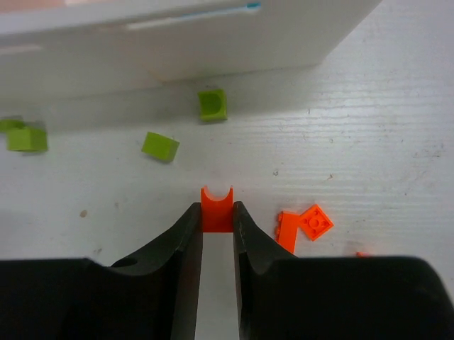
Suppose the green lego at [27, 139] is dragged straight away from the small orange-red plastic brick at [316, 223]. Which way does it move in the camera's view, right or left?
A. right B. left
B

To slide the small orange-red plastic brick at [316, 223] away from the green lego at [27, 139], which way should I push it, left or right, from the camera's view?
A. left B. right
B

Suppose a haze effect is added that grows stronger toward the bottom of the picture; which of the green lego at [27, 139] or the small orange-red plastic brick at [316, 223] looks hazier?
A. the green lego B. the small orange-red plastic brick
B

